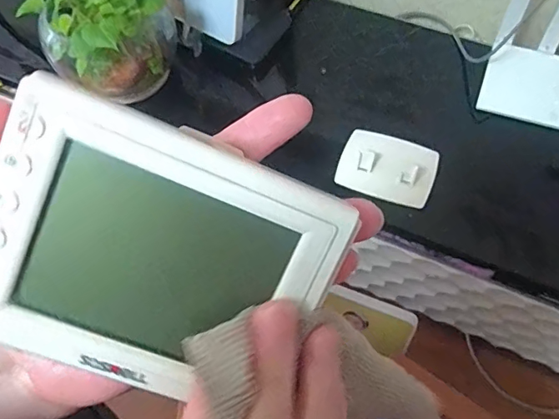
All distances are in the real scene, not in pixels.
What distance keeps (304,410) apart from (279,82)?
2.231 feet

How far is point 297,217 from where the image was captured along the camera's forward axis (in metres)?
0.161

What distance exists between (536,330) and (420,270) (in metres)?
0.186

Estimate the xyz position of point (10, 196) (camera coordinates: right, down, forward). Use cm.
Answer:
(-8.2, -0.4, 15.5)

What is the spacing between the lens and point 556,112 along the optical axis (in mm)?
655

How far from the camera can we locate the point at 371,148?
25.39 inches

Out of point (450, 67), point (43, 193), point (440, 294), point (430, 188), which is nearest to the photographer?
point (43, 193)

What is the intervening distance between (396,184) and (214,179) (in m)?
0.495

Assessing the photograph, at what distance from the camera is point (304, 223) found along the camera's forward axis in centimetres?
16.2

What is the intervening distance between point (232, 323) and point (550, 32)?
2.294 feet

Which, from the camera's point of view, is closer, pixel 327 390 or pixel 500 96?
pixel 327 390

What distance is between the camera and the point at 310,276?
16.7 cm

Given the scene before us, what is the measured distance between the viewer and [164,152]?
0.154m

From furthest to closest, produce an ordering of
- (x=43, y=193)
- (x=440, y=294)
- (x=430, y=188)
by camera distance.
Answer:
(x=440, y=294)
(x=430, y=188)
(x=43, y=193)

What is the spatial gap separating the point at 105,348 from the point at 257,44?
25.13 inches

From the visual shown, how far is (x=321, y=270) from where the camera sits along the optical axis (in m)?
0.167

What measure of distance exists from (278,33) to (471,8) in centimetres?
30.7

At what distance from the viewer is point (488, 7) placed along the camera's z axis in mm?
730

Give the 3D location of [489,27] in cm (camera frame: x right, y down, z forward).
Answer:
(32.9, -28.5, 74.4)

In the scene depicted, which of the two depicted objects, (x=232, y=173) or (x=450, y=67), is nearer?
(x=232, y=173)

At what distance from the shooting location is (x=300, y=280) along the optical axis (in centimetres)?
16.7

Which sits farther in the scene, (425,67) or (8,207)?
(425,67)

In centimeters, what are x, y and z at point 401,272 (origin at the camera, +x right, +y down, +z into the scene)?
(17.8, 9.2, 69.9)
